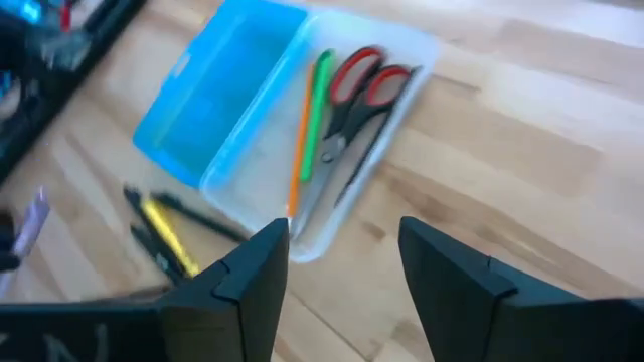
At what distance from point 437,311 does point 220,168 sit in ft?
0.875

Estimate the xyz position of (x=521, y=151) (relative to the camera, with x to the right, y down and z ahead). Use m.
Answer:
(0.154, -0.023, 0.249)

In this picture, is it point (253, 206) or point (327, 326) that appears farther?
point (253, 206)

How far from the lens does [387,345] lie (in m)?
0.239

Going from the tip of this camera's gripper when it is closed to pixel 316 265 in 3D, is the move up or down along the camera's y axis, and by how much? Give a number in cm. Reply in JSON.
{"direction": "down", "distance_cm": 5.3}

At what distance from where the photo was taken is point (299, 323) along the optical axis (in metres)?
0.267

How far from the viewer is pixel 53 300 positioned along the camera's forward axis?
37.5 cm

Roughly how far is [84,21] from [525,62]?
614 mm

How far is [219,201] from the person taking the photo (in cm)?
33.3

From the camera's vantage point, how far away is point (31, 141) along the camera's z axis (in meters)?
0.494

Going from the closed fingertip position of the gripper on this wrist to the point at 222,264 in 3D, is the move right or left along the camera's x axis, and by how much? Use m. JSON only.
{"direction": "left", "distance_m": 0.032}

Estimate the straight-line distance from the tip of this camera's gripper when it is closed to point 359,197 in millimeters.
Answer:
176

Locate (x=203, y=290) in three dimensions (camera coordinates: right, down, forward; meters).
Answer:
(-0.022, 0.020, 0.061)

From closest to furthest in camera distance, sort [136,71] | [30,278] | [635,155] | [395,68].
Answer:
[635,155]
[395,68]
[30,278]
[136,71]

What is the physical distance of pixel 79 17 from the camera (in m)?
0.515

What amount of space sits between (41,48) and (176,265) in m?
0.412

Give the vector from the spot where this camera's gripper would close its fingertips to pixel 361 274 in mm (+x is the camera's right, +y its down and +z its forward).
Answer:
(23, 56, 153)

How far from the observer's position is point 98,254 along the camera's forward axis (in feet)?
1.223

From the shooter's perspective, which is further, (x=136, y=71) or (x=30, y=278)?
(x=136, y=71)

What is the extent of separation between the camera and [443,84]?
29.0 centimetres

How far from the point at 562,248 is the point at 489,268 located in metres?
0.199

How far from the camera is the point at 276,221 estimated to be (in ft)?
0.330

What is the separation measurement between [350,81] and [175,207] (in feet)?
0.739

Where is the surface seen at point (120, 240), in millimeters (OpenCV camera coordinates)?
(-227, 68, 368)

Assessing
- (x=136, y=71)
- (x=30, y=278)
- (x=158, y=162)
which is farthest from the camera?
(x=136, y=71)

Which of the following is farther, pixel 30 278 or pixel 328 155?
pixel 30 278

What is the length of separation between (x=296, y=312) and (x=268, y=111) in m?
0.199
